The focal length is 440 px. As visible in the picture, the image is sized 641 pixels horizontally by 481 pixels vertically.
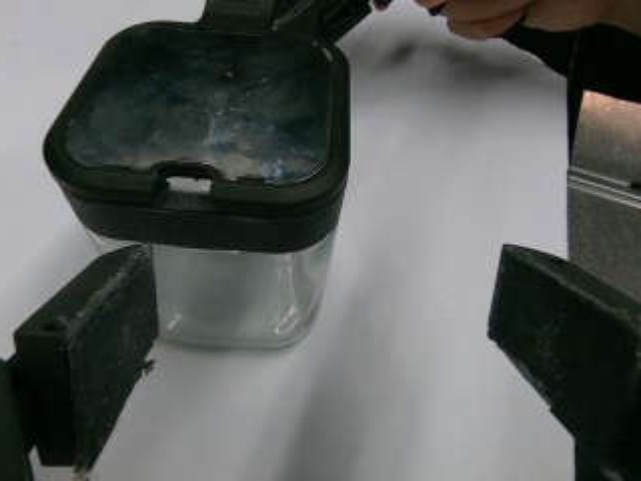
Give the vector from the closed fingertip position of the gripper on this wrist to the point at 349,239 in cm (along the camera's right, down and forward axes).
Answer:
(1.2, -0.8, 8.6)

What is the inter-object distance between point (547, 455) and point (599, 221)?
44.43 inches

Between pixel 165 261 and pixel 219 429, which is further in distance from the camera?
pixel 219 429

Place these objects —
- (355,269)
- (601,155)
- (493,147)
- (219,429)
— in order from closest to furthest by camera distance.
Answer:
1. (219,429)
2. (355,269)
3. (493,147)
4. (601,155)

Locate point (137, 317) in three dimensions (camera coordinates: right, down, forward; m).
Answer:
(-0.036, 0.015, 0.083)

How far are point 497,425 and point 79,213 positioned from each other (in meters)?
0.151

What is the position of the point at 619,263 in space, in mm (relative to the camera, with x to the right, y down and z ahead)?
(673, 52, 1033)

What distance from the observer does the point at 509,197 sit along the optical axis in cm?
22.4

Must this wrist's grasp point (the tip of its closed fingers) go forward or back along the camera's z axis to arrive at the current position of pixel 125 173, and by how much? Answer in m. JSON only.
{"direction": "back", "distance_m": 0.021}

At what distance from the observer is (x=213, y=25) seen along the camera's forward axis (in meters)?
0.132

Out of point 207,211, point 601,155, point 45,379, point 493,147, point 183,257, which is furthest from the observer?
point 601,155

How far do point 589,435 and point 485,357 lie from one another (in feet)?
0.329

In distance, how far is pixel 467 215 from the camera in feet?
0.704

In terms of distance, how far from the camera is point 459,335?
177 millimetres

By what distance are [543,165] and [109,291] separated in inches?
9.19

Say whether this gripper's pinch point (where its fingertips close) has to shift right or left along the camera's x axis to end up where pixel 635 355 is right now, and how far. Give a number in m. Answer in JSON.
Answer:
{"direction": "right", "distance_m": 0.045}

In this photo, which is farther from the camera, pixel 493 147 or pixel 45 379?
pixel 493 147

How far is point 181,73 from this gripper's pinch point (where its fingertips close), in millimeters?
65

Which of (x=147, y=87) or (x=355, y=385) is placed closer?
(x=147, y=87)

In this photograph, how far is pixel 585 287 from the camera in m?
0.079

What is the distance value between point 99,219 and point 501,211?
18.5 centimetres

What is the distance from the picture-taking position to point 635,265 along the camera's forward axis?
1034 mm

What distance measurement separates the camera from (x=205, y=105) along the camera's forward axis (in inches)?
4.25

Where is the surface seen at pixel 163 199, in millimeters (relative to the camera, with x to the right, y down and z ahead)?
(-35, -9, 95)

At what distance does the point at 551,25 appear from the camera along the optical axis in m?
0.249

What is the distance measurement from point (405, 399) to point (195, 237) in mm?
102

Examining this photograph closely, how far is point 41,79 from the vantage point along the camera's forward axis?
251 mm
